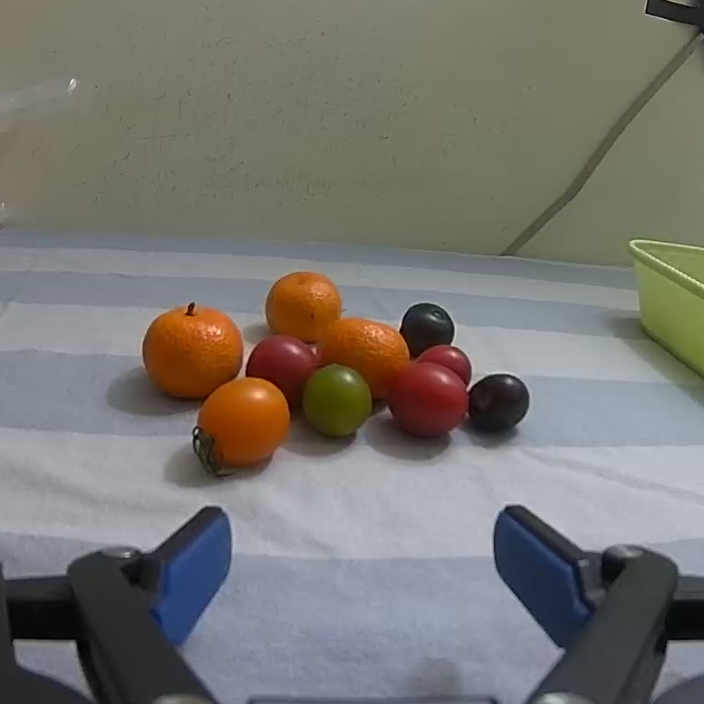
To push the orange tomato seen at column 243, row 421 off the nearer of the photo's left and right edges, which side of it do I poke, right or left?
Right.
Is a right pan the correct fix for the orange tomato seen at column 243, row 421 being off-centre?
No.
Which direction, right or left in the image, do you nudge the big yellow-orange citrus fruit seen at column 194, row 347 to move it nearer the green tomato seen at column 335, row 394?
Right.
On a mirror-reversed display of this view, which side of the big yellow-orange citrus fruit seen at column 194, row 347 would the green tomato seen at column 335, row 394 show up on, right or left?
Left.
